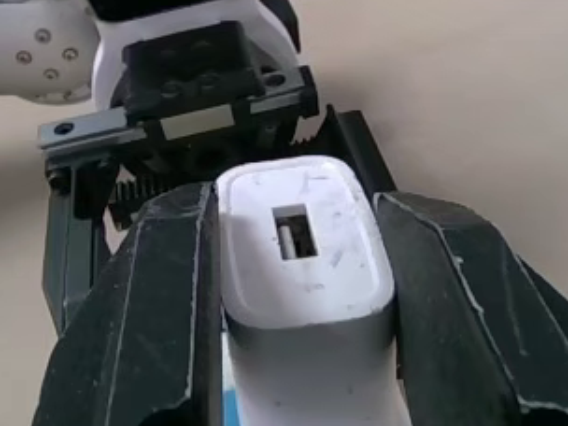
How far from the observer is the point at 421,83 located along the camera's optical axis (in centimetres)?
31.0

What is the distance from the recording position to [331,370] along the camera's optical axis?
0.308 feet

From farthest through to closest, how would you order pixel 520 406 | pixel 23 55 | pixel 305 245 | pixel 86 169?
pixel 23 55, pixel 86 169, pixel 305 245, pixel 520 406

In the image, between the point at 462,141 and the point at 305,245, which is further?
the point at 462,141

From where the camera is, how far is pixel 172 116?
0.606 feet

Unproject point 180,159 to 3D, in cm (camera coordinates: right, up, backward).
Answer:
(-2.8, 1.5, -19.9)

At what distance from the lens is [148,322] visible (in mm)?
67

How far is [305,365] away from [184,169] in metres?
0.117

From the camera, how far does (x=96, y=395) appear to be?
0.062 meters

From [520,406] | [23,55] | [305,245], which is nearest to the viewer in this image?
[520,406]

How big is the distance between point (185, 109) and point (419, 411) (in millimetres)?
116

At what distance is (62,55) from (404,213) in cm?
20.9

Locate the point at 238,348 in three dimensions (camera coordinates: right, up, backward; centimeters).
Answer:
(-0.6, -1.7, -9.3)

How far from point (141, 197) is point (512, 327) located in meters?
0.146

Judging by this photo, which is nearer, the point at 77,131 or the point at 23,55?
the point at 77,131

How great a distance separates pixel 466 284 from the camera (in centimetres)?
7.3

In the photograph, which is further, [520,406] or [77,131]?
[77,131]

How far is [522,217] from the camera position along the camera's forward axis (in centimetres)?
22.5

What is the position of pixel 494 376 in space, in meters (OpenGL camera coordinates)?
(0.018, -0.014, -0.066)

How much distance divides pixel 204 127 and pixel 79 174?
1.35 inches

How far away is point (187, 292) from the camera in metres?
0.071

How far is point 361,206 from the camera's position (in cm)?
10.4

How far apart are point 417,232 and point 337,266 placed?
0.013 metres
